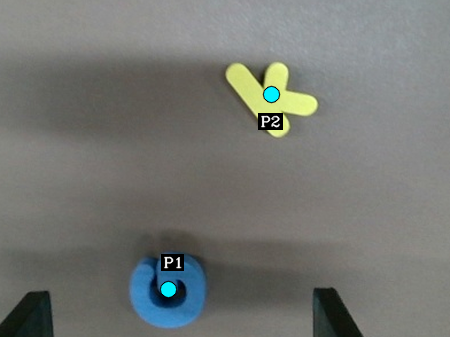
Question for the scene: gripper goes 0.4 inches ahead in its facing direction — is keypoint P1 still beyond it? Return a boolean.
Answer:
true
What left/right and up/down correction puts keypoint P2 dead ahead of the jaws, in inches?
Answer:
1.3 inches right and 2.9 inches up
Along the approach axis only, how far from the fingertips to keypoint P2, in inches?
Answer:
0.7 inches
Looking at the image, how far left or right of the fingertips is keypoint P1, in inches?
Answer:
0.3 inches left
